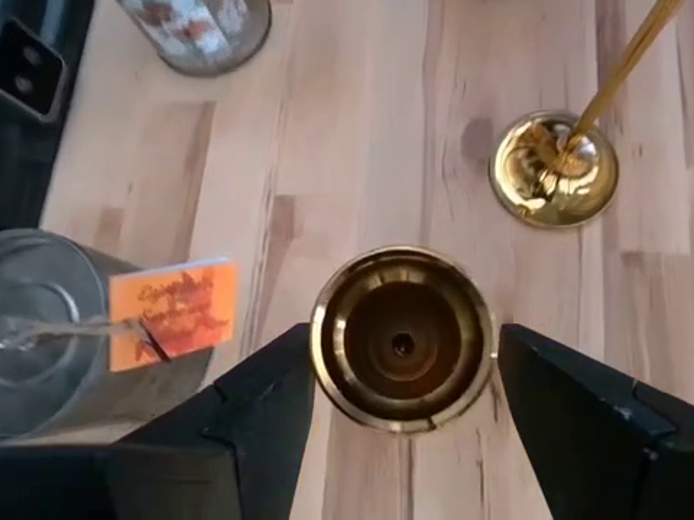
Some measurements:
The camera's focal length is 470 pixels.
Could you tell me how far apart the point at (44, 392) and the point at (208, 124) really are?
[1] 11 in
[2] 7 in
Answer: 2
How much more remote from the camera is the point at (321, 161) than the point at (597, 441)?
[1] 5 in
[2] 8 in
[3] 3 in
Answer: 2
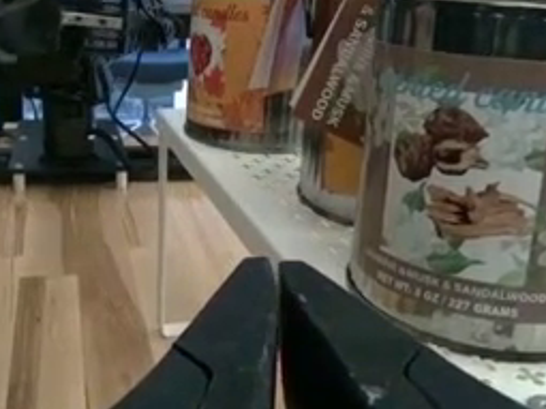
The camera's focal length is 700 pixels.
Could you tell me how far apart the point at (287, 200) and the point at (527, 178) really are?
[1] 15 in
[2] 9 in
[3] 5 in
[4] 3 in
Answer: 3
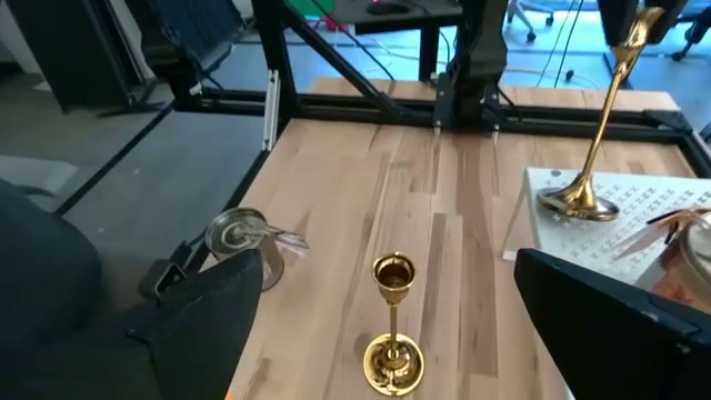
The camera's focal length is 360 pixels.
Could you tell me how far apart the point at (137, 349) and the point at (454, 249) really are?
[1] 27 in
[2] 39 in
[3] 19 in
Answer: 3
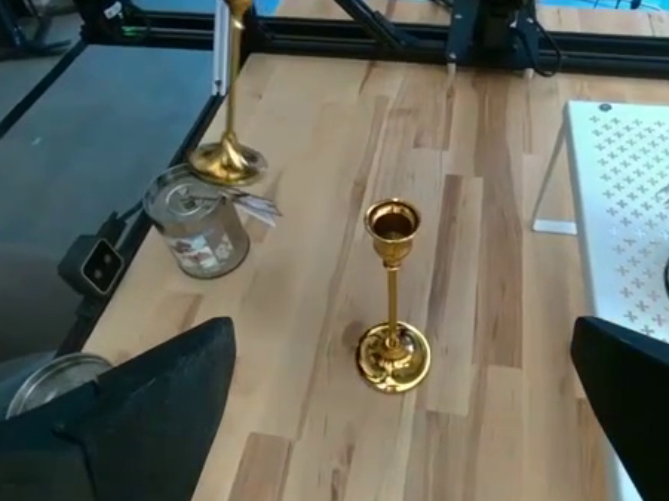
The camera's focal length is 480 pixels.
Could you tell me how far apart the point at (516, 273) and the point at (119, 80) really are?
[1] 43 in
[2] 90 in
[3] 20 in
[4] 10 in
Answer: 2
